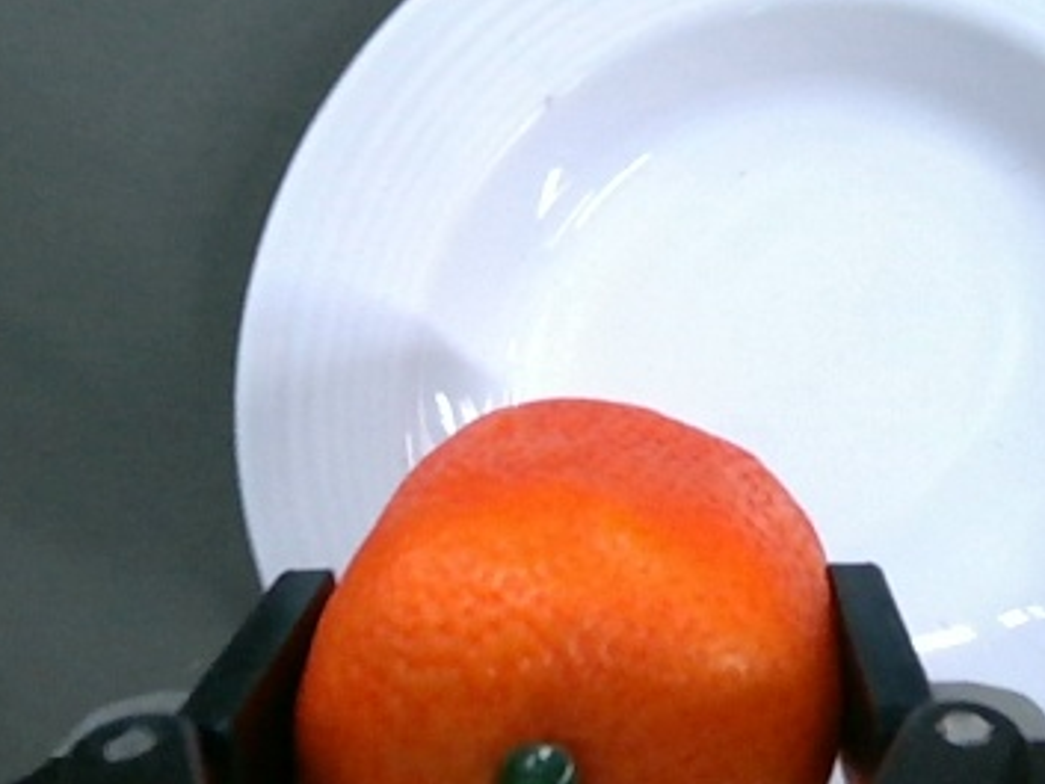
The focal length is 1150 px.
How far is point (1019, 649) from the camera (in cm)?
23.7
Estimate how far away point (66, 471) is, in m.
0.243
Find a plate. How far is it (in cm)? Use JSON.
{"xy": [868, 146], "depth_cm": 23.1}
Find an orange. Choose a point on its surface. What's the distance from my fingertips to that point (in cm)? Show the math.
Where the fingertips would meet: at (585, 665), depth ≈ 16.4 cm
Orange: at (572, 640), depth ≈ 12.3 cm
Forward = object depth - fingertip depth = 12.3 - 16.4 = -4.1 cm
Right of the fingertips ≈ 0.1 cm
Down from the fingertips ≈ -1.8 cm
Distance = √(forward² + right² + down²) = √((-4.1)² + 0.1² + (-1.8)²) = 4.5 cm
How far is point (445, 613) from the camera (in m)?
0.124
